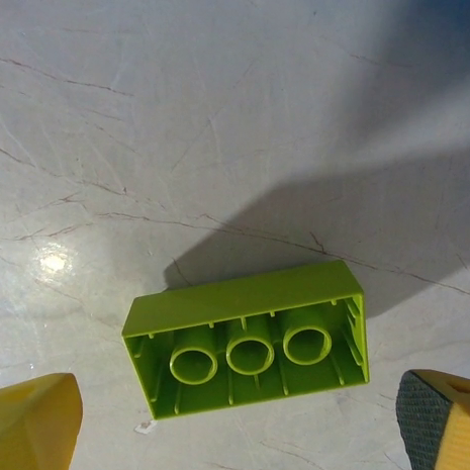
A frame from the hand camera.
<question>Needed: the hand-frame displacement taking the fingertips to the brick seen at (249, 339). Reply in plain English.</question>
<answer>0.1 in to the right, 0.1 in up and 0.7 in forward, gripper frame.</answer>
